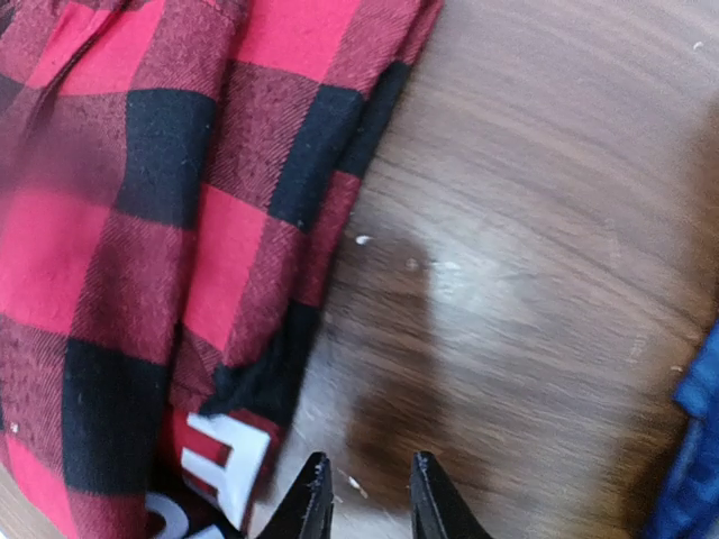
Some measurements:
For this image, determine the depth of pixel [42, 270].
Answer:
7.6 cm
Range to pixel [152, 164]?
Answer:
8.8 cm
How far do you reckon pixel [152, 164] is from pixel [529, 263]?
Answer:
10.8 cm
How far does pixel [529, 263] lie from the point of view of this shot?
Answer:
10.3 cm
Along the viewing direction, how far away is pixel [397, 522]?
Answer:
10.3 cm
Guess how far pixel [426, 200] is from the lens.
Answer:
10.8 cm
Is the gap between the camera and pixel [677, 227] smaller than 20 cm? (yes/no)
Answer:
yes
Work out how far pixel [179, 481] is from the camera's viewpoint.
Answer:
10.0 cm
